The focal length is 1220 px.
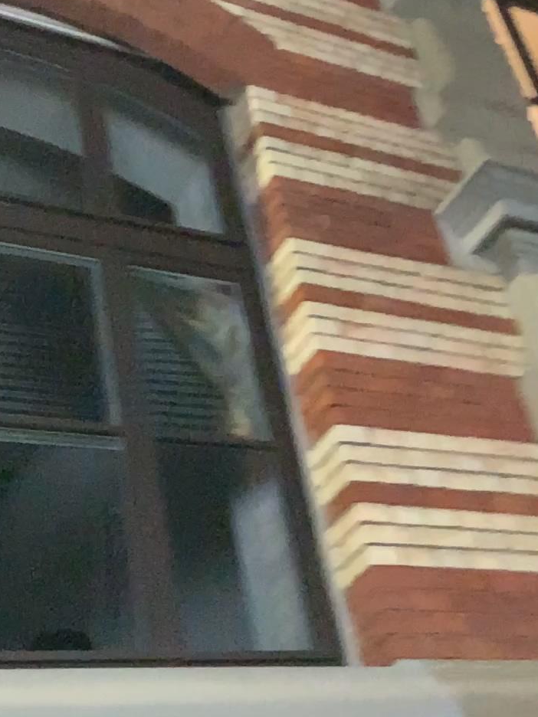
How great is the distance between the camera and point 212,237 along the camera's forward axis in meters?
4.63

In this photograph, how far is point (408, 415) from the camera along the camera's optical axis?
13.5 feet

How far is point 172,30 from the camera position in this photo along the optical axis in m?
4.73

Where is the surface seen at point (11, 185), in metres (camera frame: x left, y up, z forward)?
(0.88, 0.59, 4.19)

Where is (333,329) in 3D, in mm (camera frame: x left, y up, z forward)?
(-224, 102, 4235)

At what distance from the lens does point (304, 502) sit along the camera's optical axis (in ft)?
12.6

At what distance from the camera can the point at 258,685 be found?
3.10 meters

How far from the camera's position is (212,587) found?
4.21 m

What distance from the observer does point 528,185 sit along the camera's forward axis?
476 centimetres

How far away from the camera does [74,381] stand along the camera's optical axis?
3911mm

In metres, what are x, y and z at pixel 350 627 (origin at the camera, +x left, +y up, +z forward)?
(-0.24, -0.78, 3.59)

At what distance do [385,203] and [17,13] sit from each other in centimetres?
156

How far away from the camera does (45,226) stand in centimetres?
410
